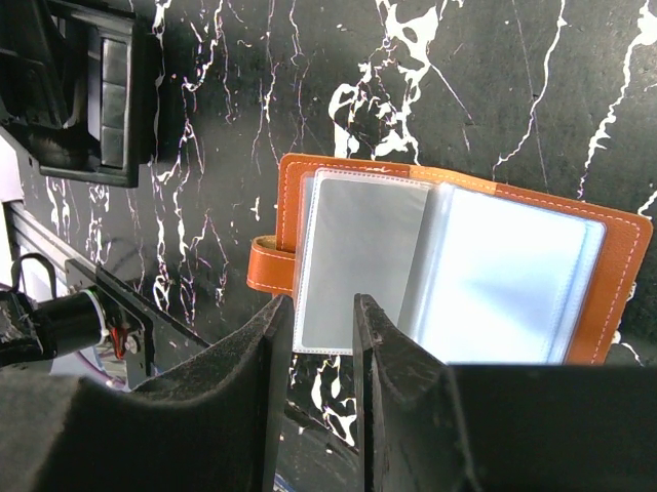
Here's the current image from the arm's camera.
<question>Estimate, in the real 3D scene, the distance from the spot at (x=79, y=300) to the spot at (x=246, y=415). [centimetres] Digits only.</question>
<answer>47.8</answer>
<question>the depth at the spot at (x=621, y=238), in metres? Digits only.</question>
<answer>0.148</answer>
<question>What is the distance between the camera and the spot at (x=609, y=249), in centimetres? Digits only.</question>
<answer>15.1</answer>
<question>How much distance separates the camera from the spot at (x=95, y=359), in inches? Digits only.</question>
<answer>21.5</answer>
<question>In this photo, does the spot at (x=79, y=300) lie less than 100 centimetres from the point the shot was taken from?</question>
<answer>yes</answer>
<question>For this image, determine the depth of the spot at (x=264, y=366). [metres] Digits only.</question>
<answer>0.094</answer>
